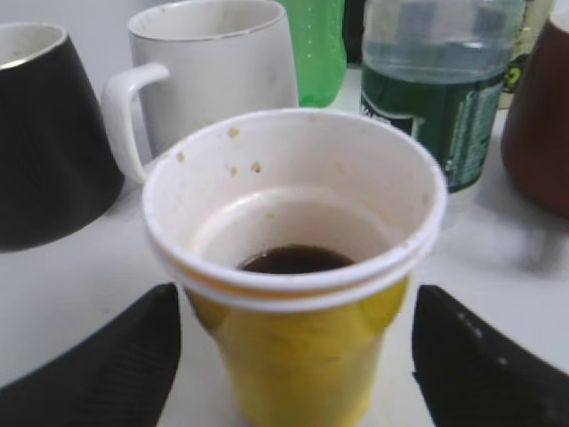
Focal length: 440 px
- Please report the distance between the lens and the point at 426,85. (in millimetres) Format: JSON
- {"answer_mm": 167}
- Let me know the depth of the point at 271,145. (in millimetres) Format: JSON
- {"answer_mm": 135}
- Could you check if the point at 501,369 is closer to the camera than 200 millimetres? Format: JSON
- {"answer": true}
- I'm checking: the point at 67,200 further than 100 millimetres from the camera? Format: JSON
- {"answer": true}
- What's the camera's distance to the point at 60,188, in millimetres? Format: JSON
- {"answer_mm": 210}
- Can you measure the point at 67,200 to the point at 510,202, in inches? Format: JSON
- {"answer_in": 8.8}
